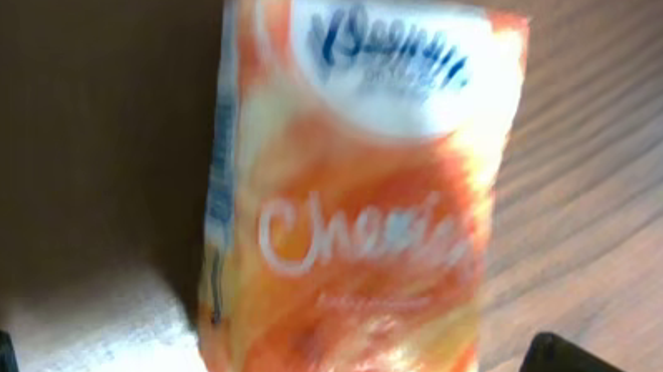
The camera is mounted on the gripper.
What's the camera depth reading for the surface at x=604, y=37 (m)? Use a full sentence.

Seen from the camera, the surface at x=604, y=37 lies at a depth of 0.145 m.

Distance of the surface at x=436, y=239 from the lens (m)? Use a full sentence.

The camera is separated from the surface at x=436, y=239 by 0.093 m.

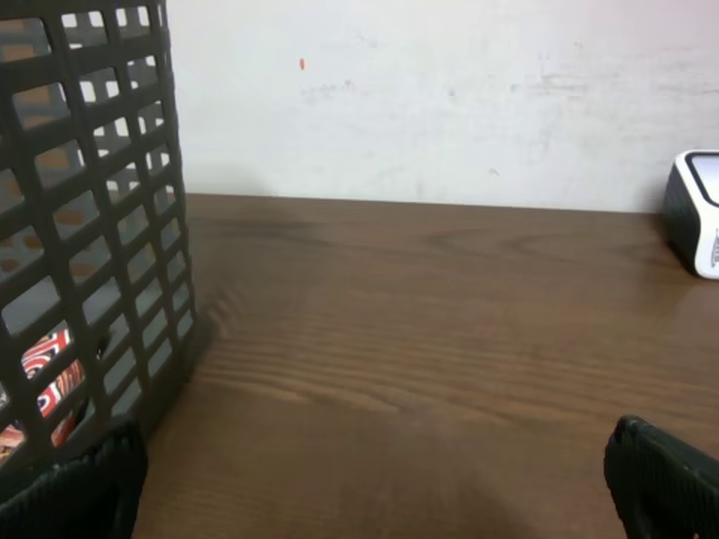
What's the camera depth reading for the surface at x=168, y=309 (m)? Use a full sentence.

Seen from the camera, the surface at x=168, y=309 lies at a depth of 0.311 m.

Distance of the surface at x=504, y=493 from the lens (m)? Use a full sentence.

The camera is separated from the surface at x=504, y=493 by 0.269 m.

